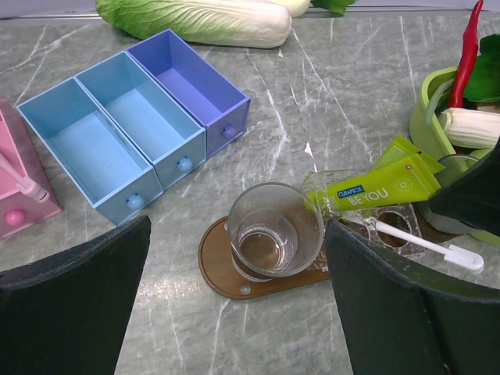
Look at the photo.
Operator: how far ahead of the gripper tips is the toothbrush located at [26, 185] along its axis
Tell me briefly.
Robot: To be level with the toothbrush located at [26, 185], the gripper must still advance 4.4 in.
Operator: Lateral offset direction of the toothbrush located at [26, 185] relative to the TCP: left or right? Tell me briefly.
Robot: To center on the toothbrush located at [26, 185], the arm must translate left.
